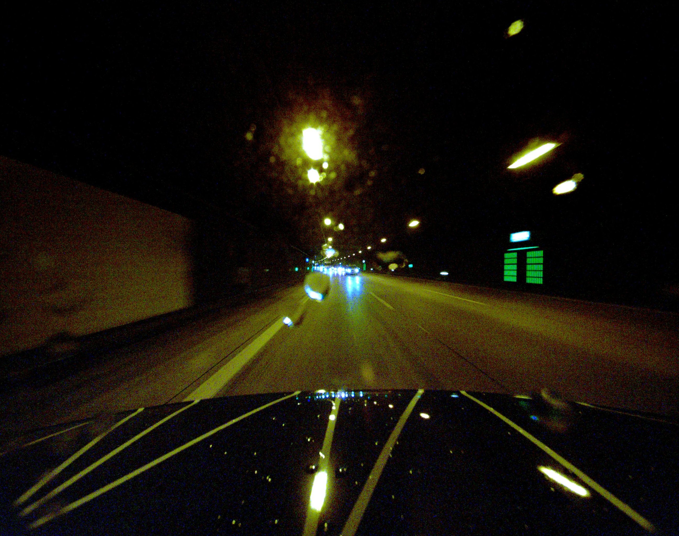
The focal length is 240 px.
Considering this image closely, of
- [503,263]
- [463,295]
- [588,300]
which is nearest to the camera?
[588,300]

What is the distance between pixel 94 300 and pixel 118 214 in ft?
6.93

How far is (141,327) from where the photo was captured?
662cm

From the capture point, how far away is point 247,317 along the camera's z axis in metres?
8.44

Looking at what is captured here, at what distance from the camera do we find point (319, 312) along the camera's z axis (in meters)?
9.03

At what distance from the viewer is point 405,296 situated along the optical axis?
12447mm

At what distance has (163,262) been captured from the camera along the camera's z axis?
7.36 m

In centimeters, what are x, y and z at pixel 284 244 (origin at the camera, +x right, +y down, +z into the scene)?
(-578, -265, 2450)

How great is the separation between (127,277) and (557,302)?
13.8 metres

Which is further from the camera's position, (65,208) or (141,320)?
(141,320)

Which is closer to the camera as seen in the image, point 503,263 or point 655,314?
point 655,314

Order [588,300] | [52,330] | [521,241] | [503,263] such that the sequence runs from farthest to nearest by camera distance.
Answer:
[503,263] → [521,241] → [588,300] → [52,330]

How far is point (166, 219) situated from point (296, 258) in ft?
80.8

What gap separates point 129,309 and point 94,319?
86 cm

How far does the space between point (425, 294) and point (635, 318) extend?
722 centimetres

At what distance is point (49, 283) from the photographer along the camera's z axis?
4.50 m

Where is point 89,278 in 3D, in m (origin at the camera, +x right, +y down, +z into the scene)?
(-5.48, 0.18, 5.20)

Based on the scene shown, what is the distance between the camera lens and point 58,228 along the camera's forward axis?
182 inches

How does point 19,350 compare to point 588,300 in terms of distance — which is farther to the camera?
point 588,300

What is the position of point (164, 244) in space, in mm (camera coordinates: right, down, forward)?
(-5487, -810, 7426)

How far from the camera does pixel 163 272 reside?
24.2 ft

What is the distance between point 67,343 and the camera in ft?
15.7

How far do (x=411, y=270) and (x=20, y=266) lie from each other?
33794 millimetres
